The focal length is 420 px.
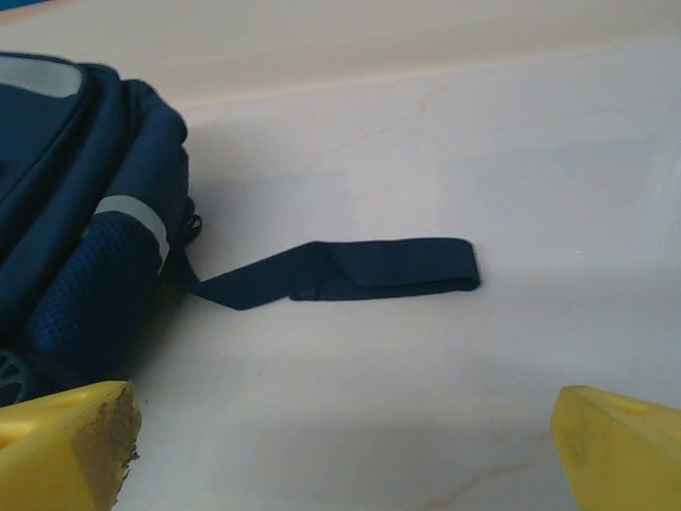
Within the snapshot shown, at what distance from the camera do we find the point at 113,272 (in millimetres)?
185

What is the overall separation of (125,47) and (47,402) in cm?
51.3

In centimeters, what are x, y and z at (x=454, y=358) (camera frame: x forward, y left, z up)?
(19.6, -5.5, -4.9)

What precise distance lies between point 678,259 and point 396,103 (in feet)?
0.895

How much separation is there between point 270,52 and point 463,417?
0.429 meters

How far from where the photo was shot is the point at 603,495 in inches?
3.03

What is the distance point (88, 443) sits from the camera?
78 mm

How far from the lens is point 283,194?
324 millimetres

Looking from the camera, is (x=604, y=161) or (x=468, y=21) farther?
(x=468, y=21)

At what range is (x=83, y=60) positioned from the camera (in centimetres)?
49.1

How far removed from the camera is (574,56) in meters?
0.415

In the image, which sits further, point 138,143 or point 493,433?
point 138,143

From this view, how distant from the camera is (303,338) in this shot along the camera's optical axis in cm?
22.0

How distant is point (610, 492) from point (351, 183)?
264 millimetres

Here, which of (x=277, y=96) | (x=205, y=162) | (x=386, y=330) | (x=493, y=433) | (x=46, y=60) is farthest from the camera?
(x=277, y=96)

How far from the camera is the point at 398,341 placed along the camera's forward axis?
0.683 ft

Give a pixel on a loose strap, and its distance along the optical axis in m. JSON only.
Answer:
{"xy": [352, 272], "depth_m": 0.230}

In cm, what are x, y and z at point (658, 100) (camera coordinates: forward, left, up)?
(32.6, -25.4, 12.1)
